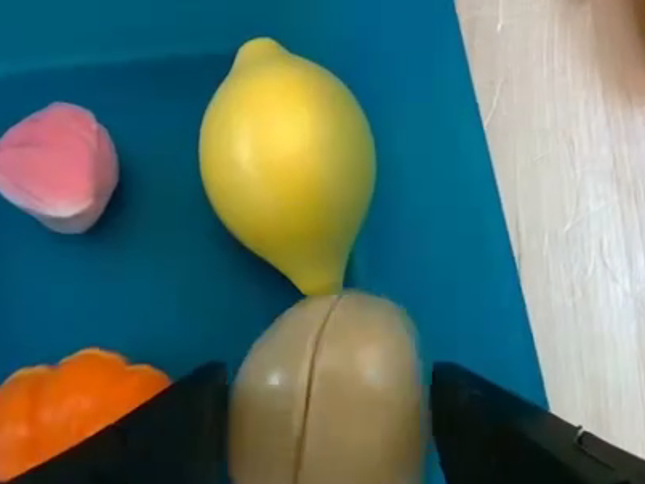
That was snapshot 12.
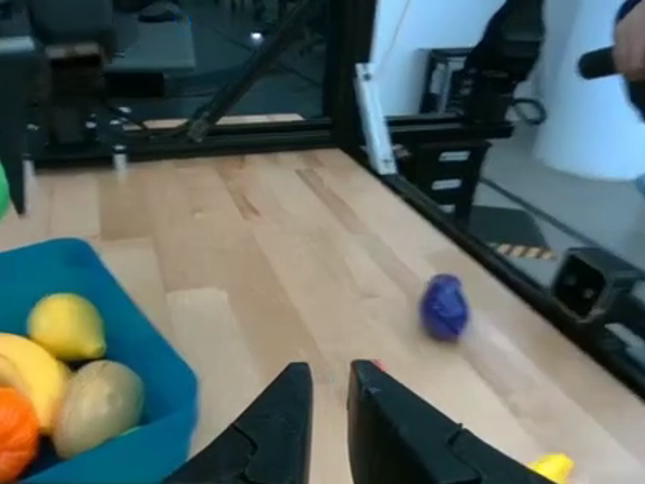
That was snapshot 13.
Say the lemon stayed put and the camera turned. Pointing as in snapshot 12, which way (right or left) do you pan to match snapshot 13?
right
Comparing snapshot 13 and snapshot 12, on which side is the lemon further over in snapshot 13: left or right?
left
